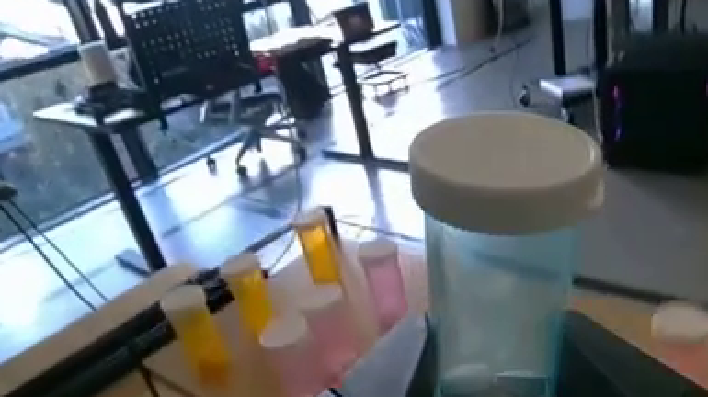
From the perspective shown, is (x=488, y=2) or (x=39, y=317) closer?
(x=39, y=317)

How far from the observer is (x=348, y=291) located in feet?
1.565

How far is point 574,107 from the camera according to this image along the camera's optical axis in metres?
3.508

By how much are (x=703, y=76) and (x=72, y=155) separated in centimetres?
334.8

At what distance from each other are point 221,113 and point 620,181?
8.241ft

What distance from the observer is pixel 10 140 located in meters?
3.503

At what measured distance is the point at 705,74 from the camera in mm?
2386

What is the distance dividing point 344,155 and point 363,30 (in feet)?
3.263

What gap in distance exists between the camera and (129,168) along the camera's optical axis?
3787 millimetres

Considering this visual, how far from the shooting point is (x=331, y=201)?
3.219 meters

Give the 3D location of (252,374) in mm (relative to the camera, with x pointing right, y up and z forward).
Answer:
(-66, -118, 407)

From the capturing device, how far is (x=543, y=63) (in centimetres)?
462.4

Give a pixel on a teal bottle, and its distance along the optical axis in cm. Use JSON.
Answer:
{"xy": [490, 344], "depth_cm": 9.0}

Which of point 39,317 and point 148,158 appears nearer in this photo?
point 39,317

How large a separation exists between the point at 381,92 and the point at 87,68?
2.374m

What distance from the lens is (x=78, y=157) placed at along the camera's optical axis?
370.4cm

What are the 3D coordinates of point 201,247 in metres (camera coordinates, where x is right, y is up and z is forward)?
(-0.727, -0.242, 3.031)

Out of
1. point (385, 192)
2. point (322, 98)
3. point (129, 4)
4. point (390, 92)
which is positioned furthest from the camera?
point (390, 92)
